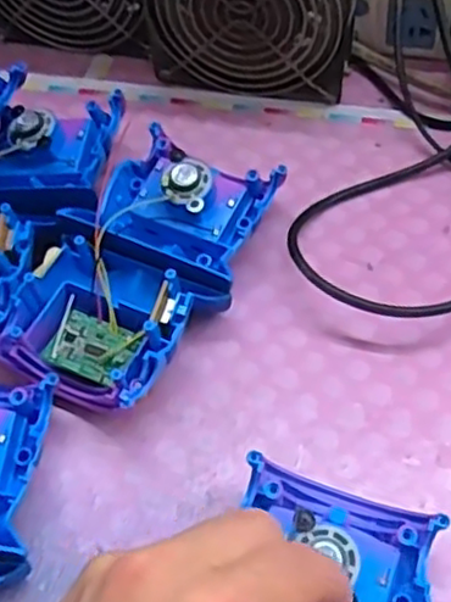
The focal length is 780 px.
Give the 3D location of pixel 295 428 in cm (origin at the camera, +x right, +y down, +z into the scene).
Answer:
(3.3, 5.9, 36.1)

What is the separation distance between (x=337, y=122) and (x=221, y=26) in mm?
89

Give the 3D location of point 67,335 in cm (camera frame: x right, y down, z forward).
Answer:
(-7.5, 1.7, 37.6)

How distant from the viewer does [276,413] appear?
0.36 m

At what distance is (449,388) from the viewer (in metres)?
0.37

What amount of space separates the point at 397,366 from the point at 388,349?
0.01 meters

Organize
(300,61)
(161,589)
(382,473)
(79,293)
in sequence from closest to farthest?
(161,589), (382,473), (79,293), (300,61)

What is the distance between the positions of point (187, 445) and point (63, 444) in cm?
5.8

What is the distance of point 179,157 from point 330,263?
9.7cm

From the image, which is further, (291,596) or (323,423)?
(323,423)

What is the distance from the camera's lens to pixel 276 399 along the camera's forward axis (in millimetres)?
369

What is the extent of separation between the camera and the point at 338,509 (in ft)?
1.04

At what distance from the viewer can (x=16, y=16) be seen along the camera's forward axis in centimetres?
51.7

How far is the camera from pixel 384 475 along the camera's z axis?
346mm

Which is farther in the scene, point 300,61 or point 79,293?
point 300,61

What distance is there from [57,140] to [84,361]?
0.14 metres

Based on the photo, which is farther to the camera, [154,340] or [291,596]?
[154,340]

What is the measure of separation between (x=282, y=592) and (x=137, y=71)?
1.279ft

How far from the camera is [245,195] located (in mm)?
411

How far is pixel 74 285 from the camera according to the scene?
0.39m

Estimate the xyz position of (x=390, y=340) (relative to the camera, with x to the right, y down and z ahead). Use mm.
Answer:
(82, 20, 386)

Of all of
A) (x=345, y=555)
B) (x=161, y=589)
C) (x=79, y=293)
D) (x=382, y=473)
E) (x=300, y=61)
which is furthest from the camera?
(x=300, y=61)

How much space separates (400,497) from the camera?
340 mm
